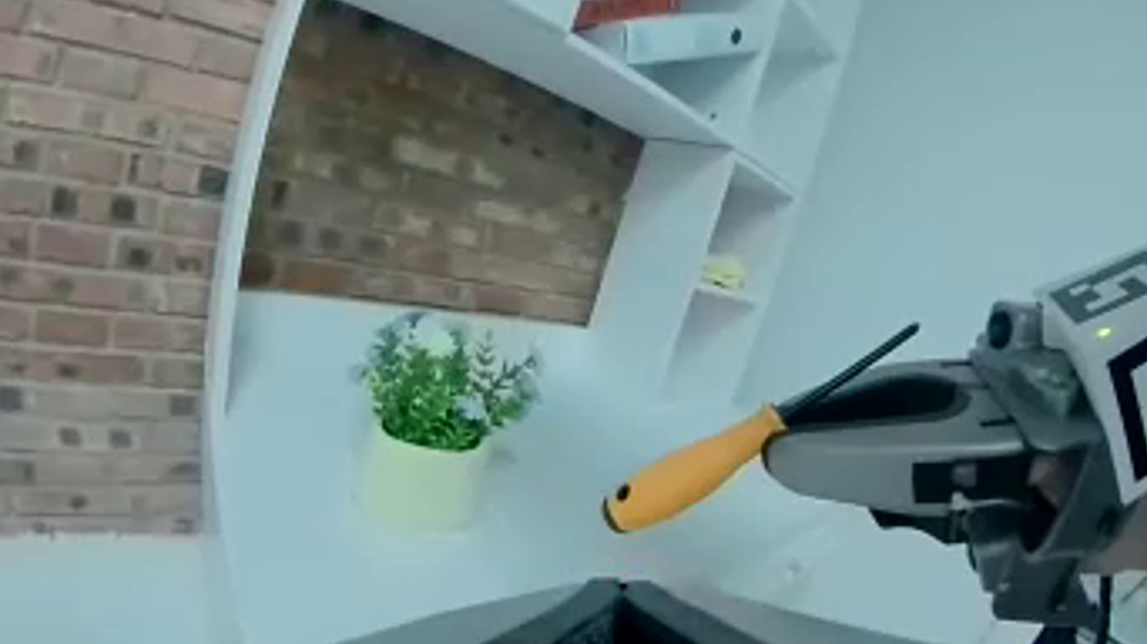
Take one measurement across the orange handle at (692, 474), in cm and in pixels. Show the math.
Actual size ≈ 9.0 cm
Edges: (606, 519), (787, 426)
Apparent size = √((787 − 606)² + (519 − 426)²) = 203 px
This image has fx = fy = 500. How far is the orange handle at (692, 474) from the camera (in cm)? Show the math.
Distance from the camera = focal length × actual size ÷ apparent size = 500 × 9.0 ÷ 203 = 22.2 cm
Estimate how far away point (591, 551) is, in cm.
48.1
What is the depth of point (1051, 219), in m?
0.92
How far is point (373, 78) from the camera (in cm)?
70.3
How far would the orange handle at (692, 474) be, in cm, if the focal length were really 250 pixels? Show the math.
Distance from the camera = focal length × actual size ÷ apparent size = 250 × 9.0 ÷ 203 = 11.1 cm
